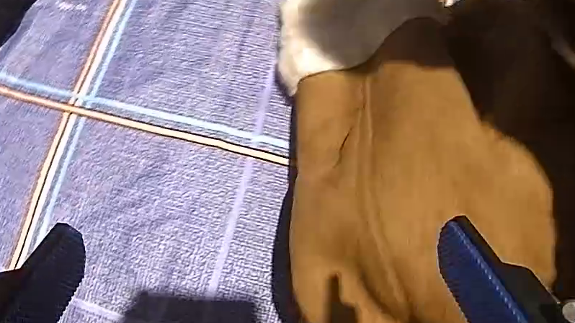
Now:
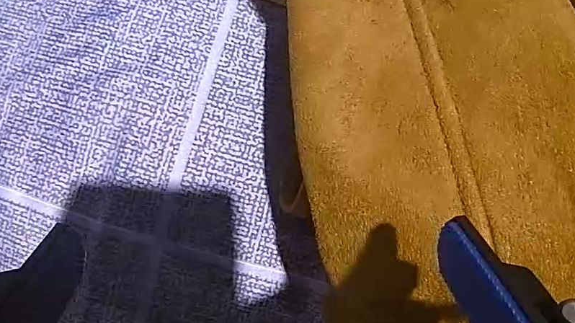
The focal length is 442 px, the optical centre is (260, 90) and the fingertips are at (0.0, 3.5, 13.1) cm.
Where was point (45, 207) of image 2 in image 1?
[113, 316]
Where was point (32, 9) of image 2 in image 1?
[96, 169]
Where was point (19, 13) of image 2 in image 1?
[86, 171]
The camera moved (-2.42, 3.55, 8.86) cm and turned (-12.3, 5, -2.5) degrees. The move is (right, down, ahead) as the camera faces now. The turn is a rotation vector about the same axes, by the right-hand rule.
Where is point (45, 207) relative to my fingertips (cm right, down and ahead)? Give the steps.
Same point in image 1: (113, 316)
Lens distortion: too large to triangulate
Estimated depth ≈ 21.9 cm
Right of the camera ≈ -12.0 cm
Down from the camera ≈ 6.5 cm
From the fingertips = (right, down, depth) - fingertips = (-12.0, 6.5, 21.9) - (0.0, 3.5, 13.1) = (-12.0, 3.0, 8.8) cm
Between the fingers? no
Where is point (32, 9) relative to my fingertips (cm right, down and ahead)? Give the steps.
Same point in image 1: (96, 169)
Lens distortion: too large to triangulate
Estimated depth ≈ 24.7 cm
Right of the camera ≈ -14.3 cm
Down from the camera ≈ -5.1 cm
From the fingertips = (right, down, depth) - fingertips = (-14.3, -5.1, 24.7) - (0.0, 3.5, 13.1) = (-14.3, -8.6, 11.6) cm
Between the fingers? no
